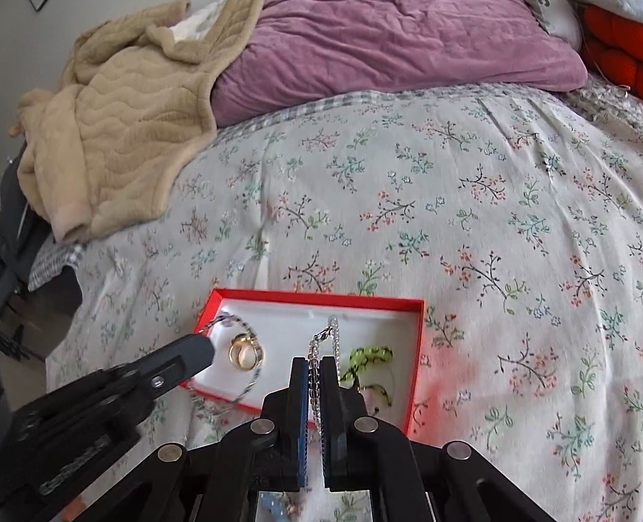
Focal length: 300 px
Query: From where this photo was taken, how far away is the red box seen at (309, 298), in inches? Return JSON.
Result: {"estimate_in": 9.0}
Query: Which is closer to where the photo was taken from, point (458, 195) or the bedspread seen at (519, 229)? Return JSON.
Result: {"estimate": "bedspread seen at (519, 229)"}
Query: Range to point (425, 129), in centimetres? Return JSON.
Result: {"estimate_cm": 34.8}
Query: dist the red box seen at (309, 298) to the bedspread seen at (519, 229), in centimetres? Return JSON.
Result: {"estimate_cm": 21.7}
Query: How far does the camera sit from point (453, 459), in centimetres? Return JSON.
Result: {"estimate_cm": 5.8}
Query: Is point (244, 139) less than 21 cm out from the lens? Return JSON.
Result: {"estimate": false}
